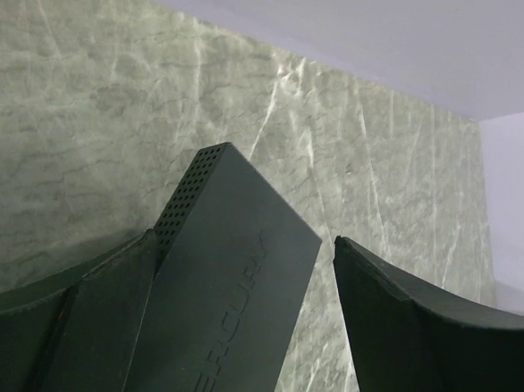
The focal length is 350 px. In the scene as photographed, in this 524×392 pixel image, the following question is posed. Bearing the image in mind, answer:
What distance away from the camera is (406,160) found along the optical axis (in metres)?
0.43

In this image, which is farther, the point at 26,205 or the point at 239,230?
the point at 239,230

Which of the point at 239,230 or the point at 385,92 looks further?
the point at 385,92

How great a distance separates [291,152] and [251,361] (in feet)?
0.47

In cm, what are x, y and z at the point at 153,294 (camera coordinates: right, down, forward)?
(-4.3, 3.9, 13.8)

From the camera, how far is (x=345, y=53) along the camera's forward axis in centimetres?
30.4

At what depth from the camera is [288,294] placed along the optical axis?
206mm

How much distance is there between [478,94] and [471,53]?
0.21 m

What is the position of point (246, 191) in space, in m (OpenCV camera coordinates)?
(-0.008, -0.002, 0.187)

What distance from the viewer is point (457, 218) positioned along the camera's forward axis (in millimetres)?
576

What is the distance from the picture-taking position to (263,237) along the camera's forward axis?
19.4 centimetres

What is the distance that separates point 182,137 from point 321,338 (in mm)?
186

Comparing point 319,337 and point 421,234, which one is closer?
point 319,337

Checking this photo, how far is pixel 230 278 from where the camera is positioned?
0.17 meters

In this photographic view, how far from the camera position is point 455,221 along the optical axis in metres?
0.57

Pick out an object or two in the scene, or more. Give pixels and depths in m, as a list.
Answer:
- switch (232, 288): 0.172 m

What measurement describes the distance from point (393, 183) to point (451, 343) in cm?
35.5

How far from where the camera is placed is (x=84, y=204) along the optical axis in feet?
0.49
